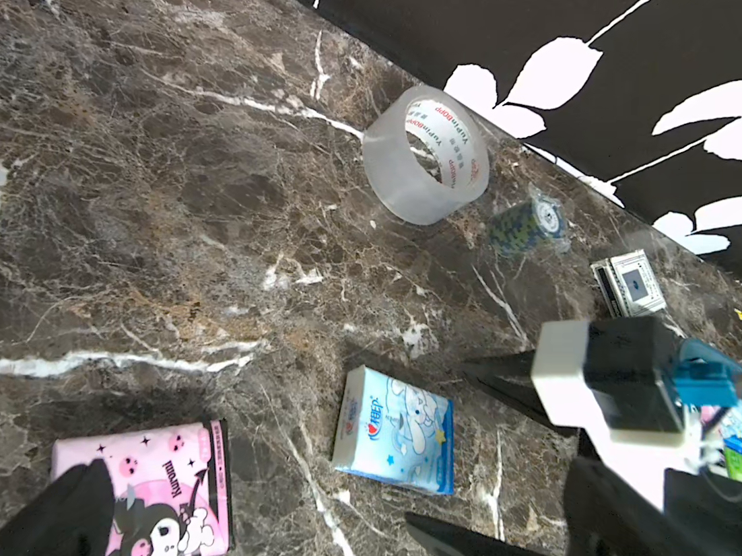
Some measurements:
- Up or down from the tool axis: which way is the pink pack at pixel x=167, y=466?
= down
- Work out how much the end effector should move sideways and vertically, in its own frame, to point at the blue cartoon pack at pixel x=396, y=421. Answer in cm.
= 2.9 to the right / 12.8 down
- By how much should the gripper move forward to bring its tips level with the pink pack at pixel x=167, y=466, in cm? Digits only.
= 7.1
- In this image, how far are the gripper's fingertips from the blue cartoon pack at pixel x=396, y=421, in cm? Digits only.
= 18.4
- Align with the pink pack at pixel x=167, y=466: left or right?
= left
